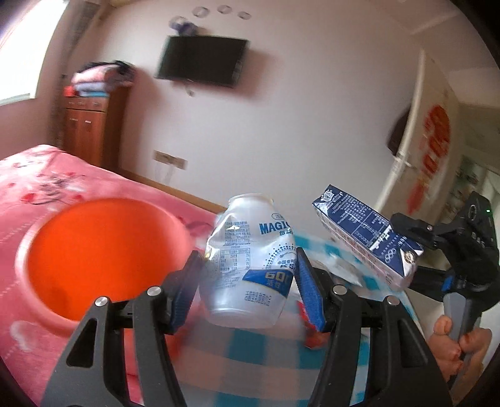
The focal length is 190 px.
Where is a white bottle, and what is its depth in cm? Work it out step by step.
Location: (250, 253)
Opposite edges: (205, 254), (293, 268)
Size in pixels = √((293 - 205)² + (268 - 254)²) = 89 px
True size ≈ 5.3 cm
Distance = focal length × true size / size in pixels = 190 × 5.3 / 89 = 11.3 cm
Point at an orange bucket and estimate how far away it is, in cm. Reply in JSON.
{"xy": [113, 248], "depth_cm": 24.0}
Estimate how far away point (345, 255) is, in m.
0.523
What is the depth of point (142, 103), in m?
1.430
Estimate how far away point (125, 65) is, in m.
1.102
